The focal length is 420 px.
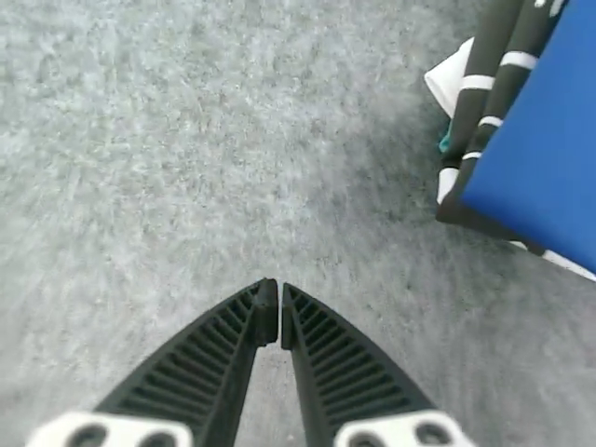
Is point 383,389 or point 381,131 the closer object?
point 383,389

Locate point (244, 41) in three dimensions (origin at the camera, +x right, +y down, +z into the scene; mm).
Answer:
(-28, -83, 191)

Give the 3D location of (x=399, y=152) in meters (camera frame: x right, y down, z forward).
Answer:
(0.042, -0.032, 0.189)

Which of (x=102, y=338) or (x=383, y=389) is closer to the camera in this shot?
(x=383, y=389)

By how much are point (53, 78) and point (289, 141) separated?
113mm

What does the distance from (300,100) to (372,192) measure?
0.174ft

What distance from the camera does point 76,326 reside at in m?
0.196

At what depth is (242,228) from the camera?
0.632 feet

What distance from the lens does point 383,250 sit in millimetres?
191

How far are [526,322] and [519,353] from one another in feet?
0.046

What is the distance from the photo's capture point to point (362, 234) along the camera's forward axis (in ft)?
0.626

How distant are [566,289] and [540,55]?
0.349 ft

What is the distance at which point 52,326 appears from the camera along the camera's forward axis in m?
0.196

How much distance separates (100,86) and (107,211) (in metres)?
0.058

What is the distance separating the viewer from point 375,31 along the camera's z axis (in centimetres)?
18.8

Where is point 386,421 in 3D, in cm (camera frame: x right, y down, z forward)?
(1.4, 3.5, 7.5)

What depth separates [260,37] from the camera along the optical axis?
19.1 cm

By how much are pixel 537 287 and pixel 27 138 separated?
243mm

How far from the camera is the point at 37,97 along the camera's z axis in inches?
7.66

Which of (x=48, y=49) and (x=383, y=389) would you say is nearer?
(x=383, y=389)

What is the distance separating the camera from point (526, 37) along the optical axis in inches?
5.45
